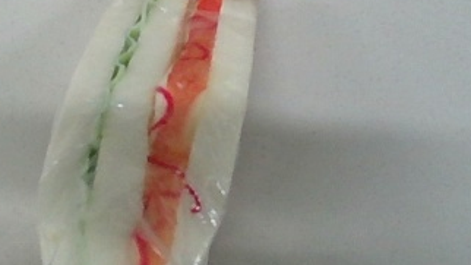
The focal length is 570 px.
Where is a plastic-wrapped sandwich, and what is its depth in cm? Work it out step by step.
Position in the image: (141, 154)
Edge pixels: (45, 169), (224, 206)
Apparent size = √((224 − 45)² + (206 − 169)²) = 183 px
True size ≈ 4.3 cm
Distance = focal length × true size / apparent size = 570 × 4.3 / 183 = 13.4 cm
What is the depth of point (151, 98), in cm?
14.5
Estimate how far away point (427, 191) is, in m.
0.226
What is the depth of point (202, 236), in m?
0.127
